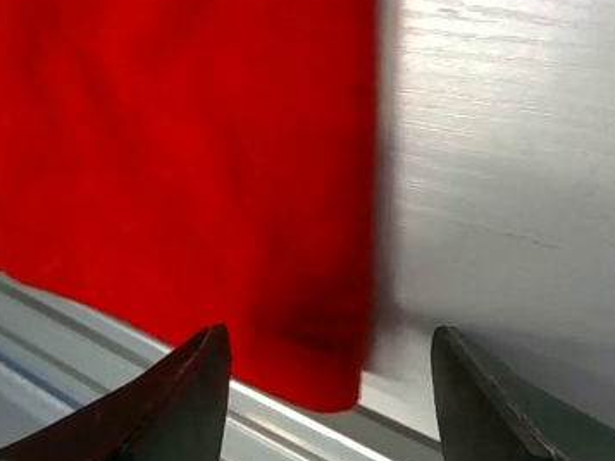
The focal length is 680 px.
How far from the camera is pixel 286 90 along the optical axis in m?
0.134

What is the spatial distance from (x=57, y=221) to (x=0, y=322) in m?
0.130

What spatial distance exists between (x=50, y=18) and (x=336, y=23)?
0.274ft

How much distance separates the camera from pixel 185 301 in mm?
182

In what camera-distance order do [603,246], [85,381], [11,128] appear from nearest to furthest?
[603,246] → [11,128] → [85,381]

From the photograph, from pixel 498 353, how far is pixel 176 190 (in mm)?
84

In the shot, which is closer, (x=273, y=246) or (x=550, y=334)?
(x=550, y=334)

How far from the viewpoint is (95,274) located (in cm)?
20.1

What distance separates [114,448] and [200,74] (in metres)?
0.087

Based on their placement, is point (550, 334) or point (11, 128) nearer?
point (550, 334)

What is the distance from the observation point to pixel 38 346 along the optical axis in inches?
11.52

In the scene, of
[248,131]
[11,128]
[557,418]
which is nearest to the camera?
[557,418]

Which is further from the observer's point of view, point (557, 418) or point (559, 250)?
point (559, 250)

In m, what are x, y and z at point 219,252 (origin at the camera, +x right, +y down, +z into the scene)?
(-0.021, 0.005, 0.165)

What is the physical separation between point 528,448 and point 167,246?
11.9 centimetres

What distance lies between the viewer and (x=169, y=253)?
178 millimetres

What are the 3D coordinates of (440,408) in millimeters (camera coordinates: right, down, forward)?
(28, 37, 139)

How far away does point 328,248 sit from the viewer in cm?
14.6

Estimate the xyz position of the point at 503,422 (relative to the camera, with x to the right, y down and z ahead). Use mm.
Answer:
(26, 26, 88)

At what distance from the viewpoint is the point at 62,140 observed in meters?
0.186

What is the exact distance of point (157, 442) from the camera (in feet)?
0.293

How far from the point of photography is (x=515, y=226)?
0.124m
